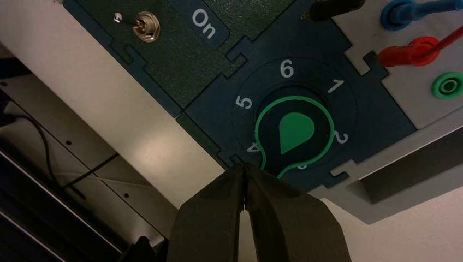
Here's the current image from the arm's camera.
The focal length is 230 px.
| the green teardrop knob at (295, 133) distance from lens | 0.125m |
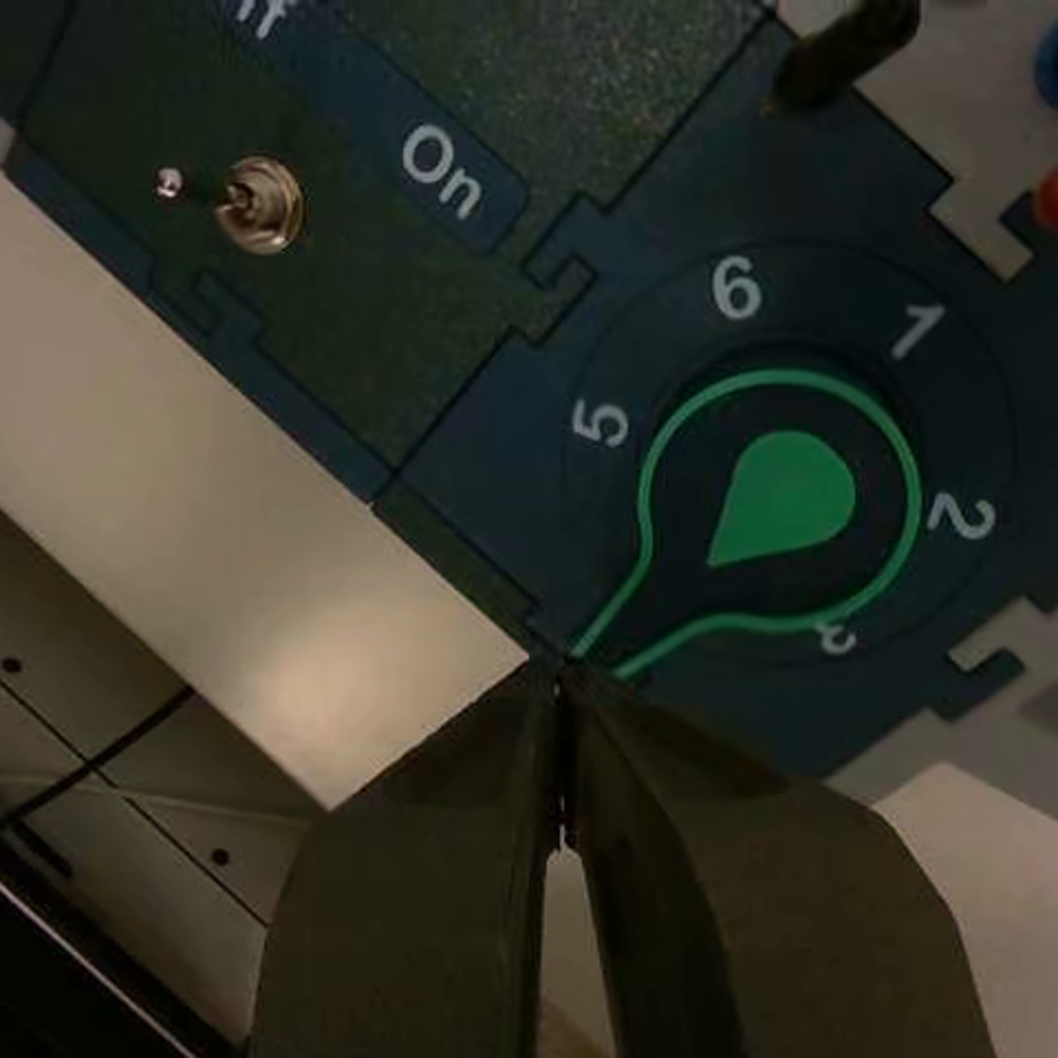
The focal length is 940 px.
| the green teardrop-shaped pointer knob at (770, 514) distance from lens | 0.142m |
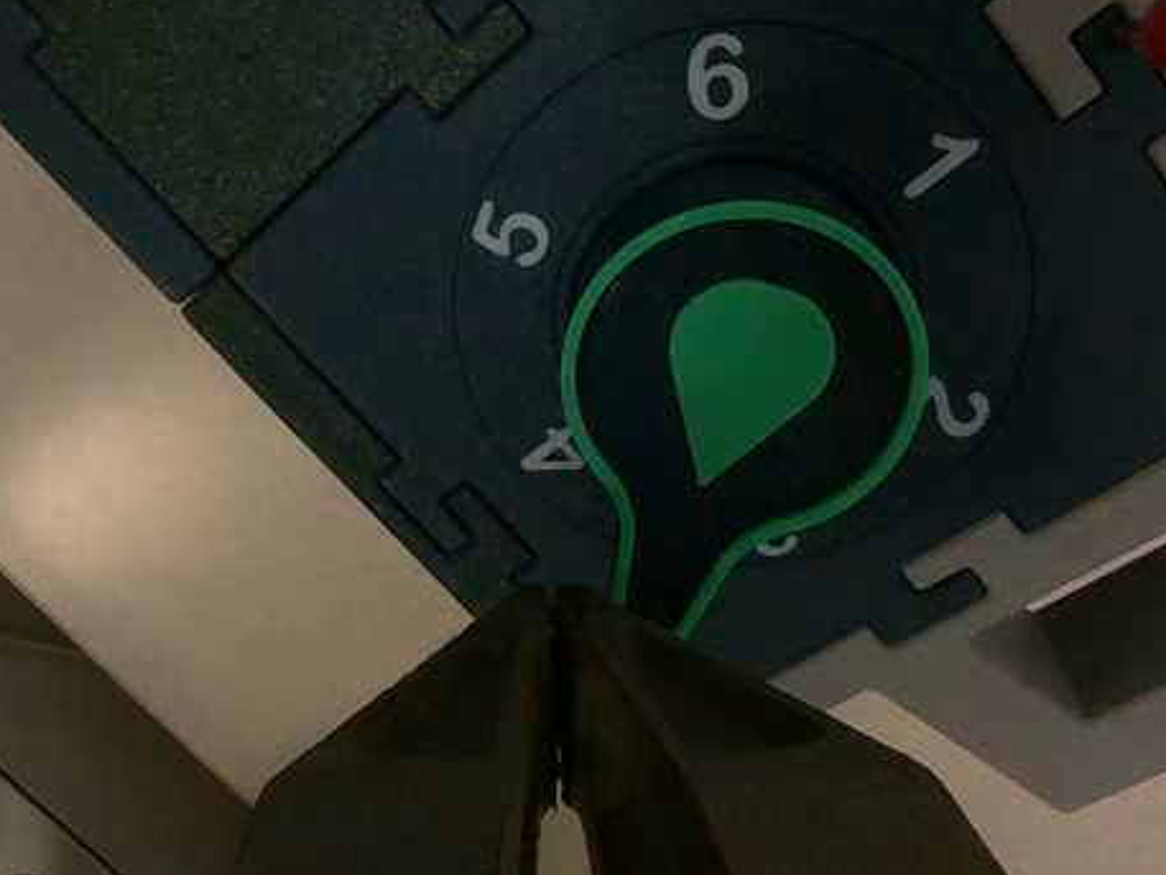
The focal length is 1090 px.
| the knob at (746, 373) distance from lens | 0.125m |
